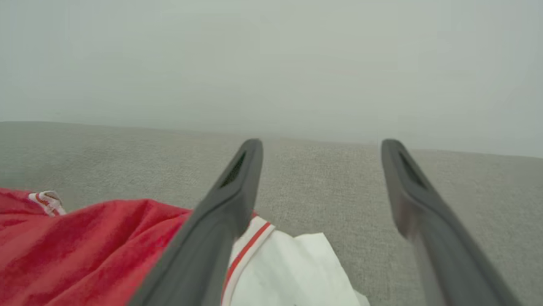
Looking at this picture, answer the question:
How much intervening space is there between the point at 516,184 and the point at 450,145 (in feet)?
0.835

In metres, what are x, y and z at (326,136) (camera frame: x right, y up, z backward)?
(0.114, 0.036, -0.617)

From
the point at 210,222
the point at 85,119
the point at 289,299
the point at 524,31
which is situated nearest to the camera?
the point at 210,222

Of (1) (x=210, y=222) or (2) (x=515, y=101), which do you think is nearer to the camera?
(1) (x=210, y=222)

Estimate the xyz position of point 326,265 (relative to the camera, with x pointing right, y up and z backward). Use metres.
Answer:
(0.042, -0.085, -0.230)

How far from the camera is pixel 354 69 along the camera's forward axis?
0.534 metres

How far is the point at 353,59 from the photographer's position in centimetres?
52.7

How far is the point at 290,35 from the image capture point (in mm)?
540

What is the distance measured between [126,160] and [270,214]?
8.82 inches

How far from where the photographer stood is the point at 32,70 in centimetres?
76.4

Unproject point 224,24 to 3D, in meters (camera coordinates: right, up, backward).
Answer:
(-0.088, 0.244, -0.568)

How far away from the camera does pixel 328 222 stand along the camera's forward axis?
27.7 centimetres

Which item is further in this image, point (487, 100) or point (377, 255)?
point (487, 100)

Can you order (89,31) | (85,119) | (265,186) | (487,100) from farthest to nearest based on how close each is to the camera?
(85,119) → (89,31) → (487,100) → (265,186)

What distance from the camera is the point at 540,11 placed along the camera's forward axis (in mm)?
398

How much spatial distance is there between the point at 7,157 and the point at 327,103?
1.635ft

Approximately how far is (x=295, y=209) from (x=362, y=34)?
361mm

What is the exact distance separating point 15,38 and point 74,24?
182 millimetres

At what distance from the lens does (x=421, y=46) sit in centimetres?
48.0

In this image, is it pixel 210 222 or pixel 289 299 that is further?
pixel 289 299

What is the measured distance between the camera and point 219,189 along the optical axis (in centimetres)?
9.0

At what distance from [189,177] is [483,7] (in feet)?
1.682

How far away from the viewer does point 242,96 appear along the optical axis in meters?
0.630
